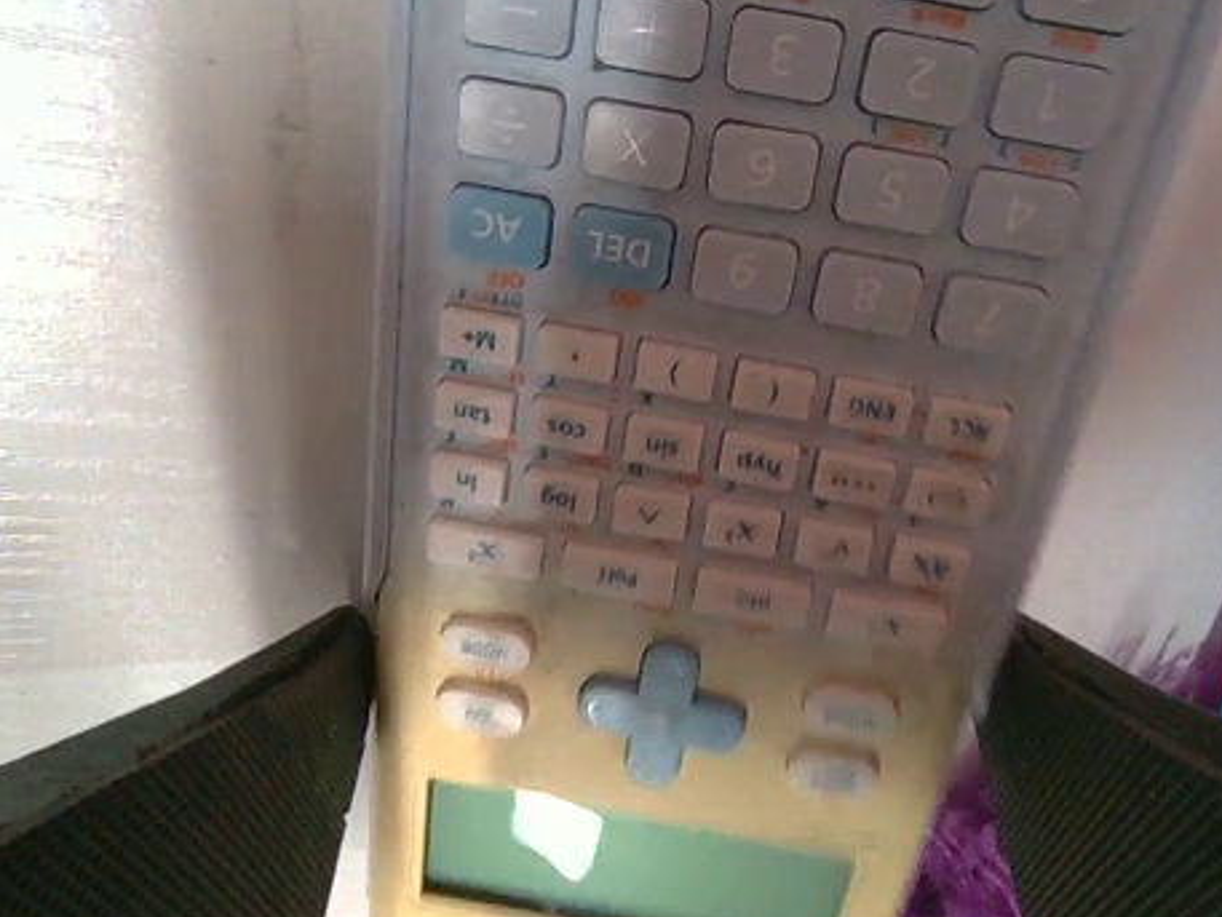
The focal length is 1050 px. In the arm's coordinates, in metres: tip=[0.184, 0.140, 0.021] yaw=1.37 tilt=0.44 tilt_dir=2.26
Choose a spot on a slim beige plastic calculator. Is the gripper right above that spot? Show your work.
Slim beige plastic calculator: pixel (734, 263)
Where the gripper would land: (667, 627)
Error right in the image ≈ 0.002 m
Error up in the image ≈ 0.060 m
Image right, in the arm's axes = (cos(yaw), sin(yaw)) = (cos(1.37), sin(1.37)) = (0.199, 0.980)
Image up, in the arm's axes = (-sin(yaw), cos(yaw)) = (-0.980, 0.199)
Move = error right × image right + error up × image up = 0.002 × (0.199, 0.980) + 0.060 × (-0.980, 0.199) = (-0.058, 0.014) m
New position = tip + move = (0.184, 0.140) + (-0.058, 0.014) = (0.126, 0.154) m
Distance to move = √((-0.058)² + 0.014²) = 0.060 m
Lined up (within 0.02 m)? 0.060 ≥ 0.02, so no
